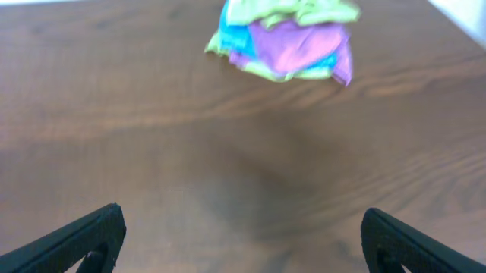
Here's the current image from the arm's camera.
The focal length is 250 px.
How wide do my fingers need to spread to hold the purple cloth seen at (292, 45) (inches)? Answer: 2.4 in.
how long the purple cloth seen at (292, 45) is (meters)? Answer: 0.126 m.
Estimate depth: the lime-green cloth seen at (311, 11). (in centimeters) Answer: 32.8 cm.
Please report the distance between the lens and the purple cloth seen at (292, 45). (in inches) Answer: 13.6 in.
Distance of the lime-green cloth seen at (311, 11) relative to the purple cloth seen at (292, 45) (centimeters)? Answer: 4.9 cm.
